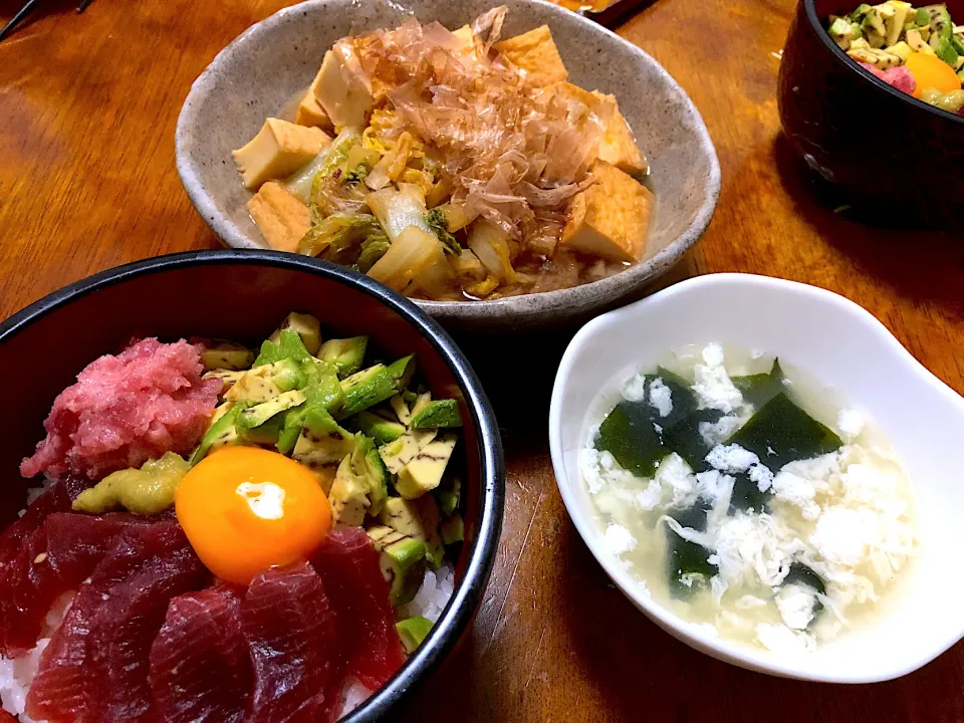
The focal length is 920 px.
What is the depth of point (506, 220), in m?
0.307
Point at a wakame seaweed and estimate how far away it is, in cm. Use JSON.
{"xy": [784, 434], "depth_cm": 26.4}
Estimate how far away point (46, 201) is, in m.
0.330
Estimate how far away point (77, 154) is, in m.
0.347
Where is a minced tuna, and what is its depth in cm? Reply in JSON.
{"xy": [127, 411], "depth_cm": 21.5}
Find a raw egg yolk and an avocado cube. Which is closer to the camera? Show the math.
Raw egg yolk: pixel (250, 511), depth ≈ 20.0 cm
Avocado cube: pixel (267, 382), depth ≈ 22.5 cm
Comparison: 20.0 < 22.5
Closer: raw egg yolk
